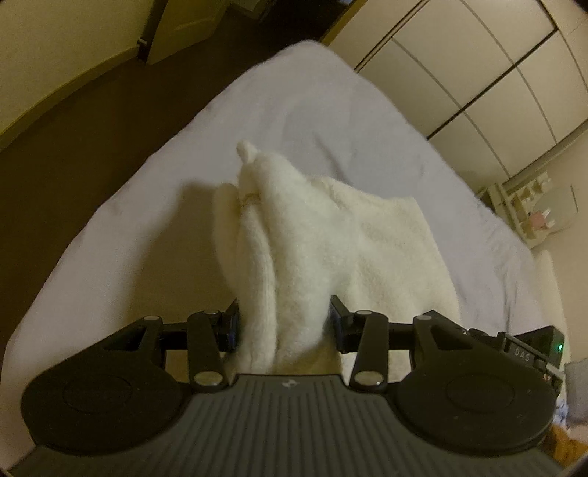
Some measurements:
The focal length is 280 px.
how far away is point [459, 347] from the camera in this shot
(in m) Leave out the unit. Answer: 0.072
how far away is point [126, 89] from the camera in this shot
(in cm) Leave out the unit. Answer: 99.2
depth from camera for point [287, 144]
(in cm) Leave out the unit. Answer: 43.6
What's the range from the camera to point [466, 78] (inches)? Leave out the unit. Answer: 52.1
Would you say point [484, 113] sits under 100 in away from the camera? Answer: Yes.
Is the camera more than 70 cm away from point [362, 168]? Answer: No.
